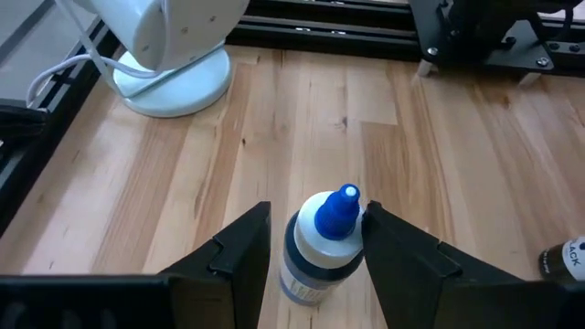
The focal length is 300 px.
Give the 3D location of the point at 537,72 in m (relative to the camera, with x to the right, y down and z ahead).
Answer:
(0.232, -0.091, 0.280)

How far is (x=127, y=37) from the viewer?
0.169 metres

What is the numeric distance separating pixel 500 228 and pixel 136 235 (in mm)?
260

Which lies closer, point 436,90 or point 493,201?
point 493,201

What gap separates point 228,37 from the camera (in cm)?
30.0

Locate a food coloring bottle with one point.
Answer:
(319, 251)

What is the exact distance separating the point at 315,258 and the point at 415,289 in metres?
0.048

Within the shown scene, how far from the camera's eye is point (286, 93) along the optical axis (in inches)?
10.82

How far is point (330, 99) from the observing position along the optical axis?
0.901ft

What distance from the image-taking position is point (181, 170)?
227mm

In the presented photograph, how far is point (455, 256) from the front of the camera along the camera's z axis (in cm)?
6.7

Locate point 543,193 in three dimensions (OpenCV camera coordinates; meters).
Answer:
(0.199, 0.021, 0.234)

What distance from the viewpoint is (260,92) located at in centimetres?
27.4

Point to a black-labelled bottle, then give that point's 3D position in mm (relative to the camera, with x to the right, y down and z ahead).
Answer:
[566,260], at (169, 58, 182)

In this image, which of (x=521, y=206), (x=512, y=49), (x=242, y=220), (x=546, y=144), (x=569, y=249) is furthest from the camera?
(x=512, y=49)

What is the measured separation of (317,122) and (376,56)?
10.9 centimetres

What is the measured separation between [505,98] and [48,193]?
40.1 centimetres

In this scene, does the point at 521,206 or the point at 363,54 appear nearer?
the point at 521,206

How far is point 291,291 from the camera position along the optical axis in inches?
6.49
